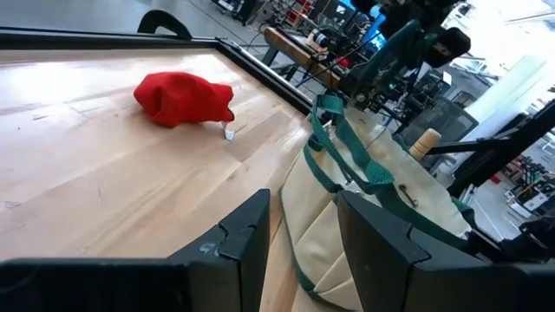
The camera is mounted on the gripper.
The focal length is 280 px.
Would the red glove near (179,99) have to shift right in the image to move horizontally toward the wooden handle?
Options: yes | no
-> yes
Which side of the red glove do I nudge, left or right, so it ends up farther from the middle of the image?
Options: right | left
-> right
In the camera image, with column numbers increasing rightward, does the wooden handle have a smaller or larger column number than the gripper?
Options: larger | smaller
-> larger
